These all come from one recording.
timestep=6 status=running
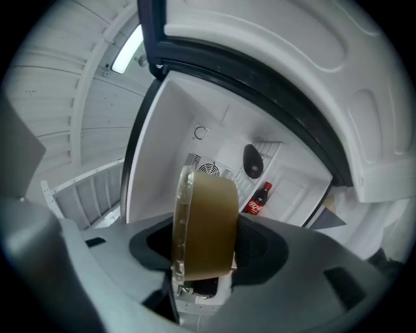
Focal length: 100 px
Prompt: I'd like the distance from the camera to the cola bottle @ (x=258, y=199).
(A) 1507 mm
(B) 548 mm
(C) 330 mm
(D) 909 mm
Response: (C)

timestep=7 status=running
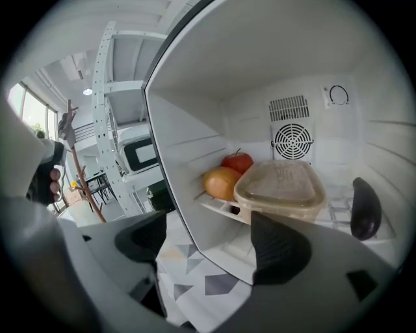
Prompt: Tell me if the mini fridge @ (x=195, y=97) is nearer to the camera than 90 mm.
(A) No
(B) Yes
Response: (A)

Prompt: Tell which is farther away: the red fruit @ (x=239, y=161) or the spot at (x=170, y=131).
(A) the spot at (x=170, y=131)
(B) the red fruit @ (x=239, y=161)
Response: (B)

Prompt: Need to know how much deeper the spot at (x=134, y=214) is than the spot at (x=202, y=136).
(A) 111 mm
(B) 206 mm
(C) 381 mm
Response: (A)

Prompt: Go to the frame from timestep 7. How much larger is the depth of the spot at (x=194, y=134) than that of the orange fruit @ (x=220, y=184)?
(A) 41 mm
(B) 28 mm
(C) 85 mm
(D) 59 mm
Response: (A)

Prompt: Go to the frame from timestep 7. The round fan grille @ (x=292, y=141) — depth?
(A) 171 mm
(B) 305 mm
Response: (A)

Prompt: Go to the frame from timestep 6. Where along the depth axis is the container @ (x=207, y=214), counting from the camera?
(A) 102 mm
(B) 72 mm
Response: (B)

